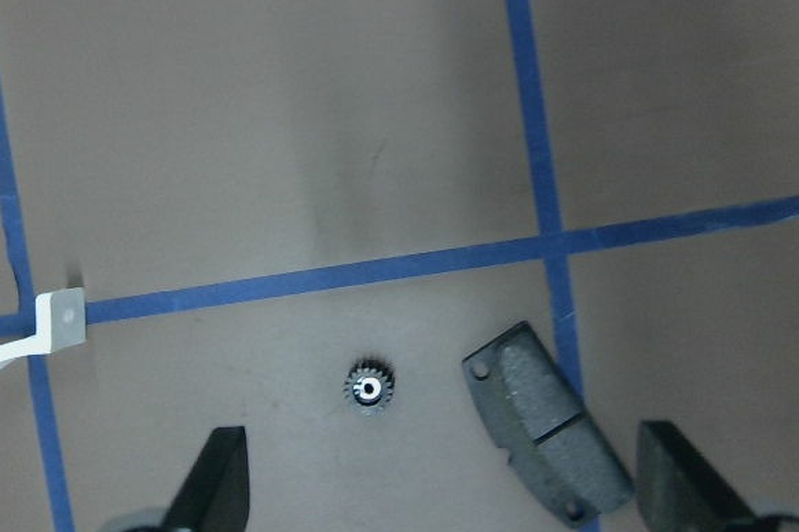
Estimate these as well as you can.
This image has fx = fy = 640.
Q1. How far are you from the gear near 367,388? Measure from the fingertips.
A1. 13.0 centimeters

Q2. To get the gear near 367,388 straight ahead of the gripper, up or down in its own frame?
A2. down

